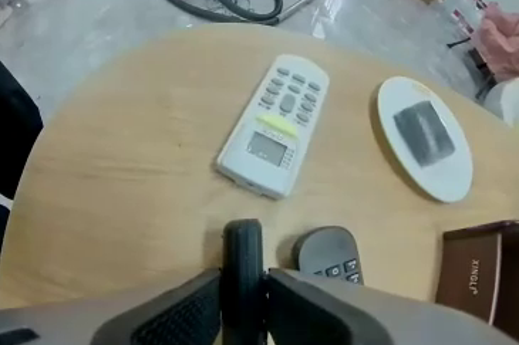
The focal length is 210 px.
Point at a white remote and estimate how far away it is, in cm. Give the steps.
Pixel: (262, 156)
Edges: (245, 108), (309, 139)
Apparent span = sqrt((309 - 245)^2 + (139 - 108)^2) = 71 px
Actual span ≈ 5.1 cm
Distance = focal length * actual span / apparent span = 210 * 5.1 / 71 = 15.1 cm
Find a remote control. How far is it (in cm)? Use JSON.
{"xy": [326, 252], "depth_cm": 12.1}
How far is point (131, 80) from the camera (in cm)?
17.3
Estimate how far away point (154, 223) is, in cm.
13.4
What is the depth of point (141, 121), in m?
0.16
